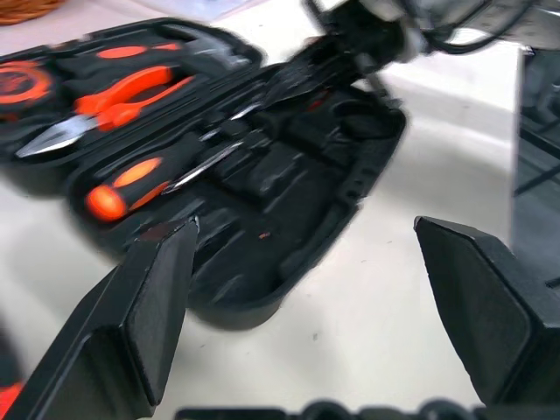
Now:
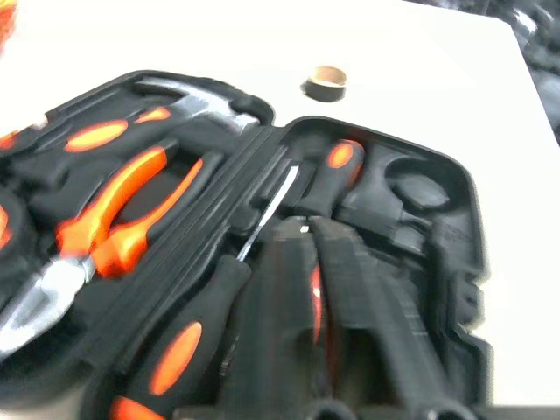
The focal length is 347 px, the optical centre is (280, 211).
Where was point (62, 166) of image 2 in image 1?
[93, 66]
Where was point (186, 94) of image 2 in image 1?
[197, 38]
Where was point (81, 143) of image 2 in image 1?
[109, 54]
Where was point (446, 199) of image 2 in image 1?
[380, 132]
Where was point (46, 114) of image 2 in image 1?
[90, 34]
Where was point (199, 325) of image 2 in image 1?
[156, 161]
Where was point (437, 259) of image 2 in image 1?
[352, 164]
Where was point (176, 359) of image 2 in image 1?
[135, 174]
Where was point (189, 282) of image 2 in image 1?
[158, 139]
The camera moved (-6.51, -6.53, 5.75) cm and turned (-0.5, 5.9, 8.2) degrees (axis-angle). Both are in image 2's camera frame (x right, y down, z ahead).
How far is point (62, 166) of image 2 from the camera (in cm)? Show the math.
Same point in image 1: (93, 66)
Lens distortion: small
With the camera's turn undone = (93, 66) rotated by (0.5, -5.9, -8.2) degrees = (22, 85)
Shift in y = 85 - 166 = -81 px
Pixels from centre = 85 - 211 = -126 px
Depth = (focal length * move down - pixels from centre * move ahead) / shift = (347 * (-6.53) - (-126) * 5.75) / (-81) = (-2265.91 - (-724.5)) / (-81) = -1541.41 / (-81) = 19.0 cm
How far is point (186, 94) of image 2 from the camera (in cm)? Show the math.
Same point in image 1: (197, 38)
Lens distortion: small
With the camera's turn undone = (197, 38) rotated by (0.5, -5.9, -8.2) degrees = (132, 45)
Shift in x = 132 - 186 = -54 px
Pixels from centre = 132 - 280 = -148 px
Depth = (focal length * move right - pixels from centre * move ahead) / shift = (347 * (-6.51) - (-148) * 5.75) / (-54) = (-2258.97 - (-851)) / (-54) = -1407.97 / (-54) = 26.1 cm
